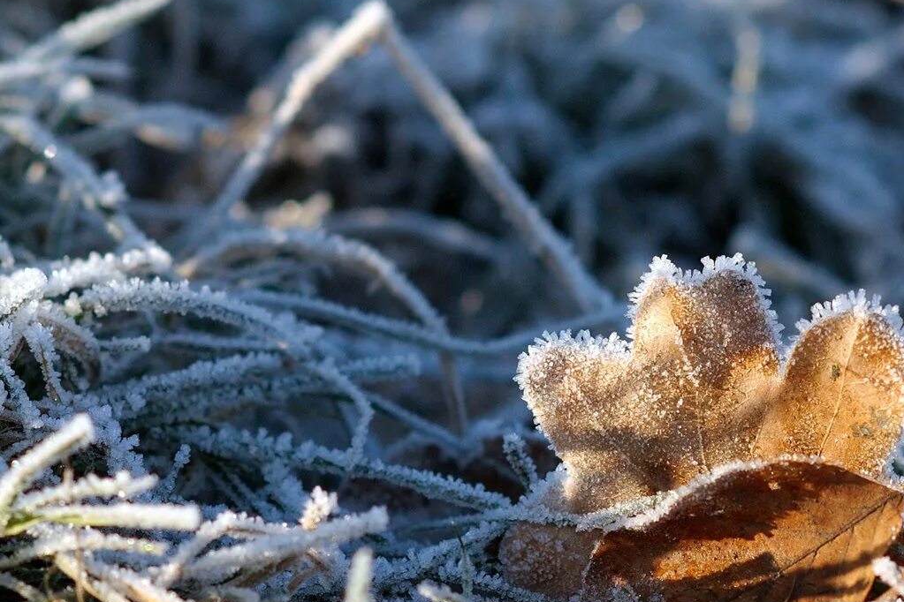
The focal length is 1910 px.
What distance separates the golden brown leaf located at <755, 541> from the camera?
About 27.9cm.
